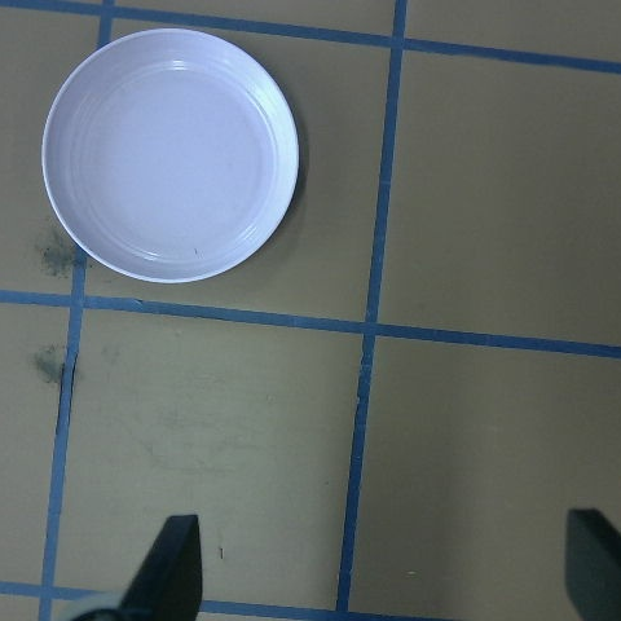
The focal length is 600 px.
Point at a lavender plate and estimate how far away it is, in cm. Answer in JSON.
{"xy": [171, 153], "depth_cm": 48.4}
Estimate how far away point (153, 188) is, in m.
0.483
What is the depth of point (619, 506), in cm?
49.4
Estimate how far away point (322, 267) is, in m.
0.489
